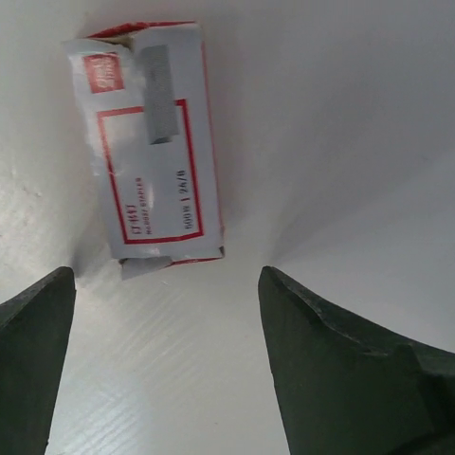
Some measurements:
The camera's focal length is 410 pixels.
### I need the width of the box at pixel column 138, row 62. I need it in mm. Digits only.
36

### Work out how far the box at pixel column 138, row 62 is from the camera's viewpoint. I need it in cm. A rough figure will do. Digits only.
11

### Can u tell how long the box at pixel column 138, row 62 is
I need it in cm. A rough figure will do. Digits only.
7

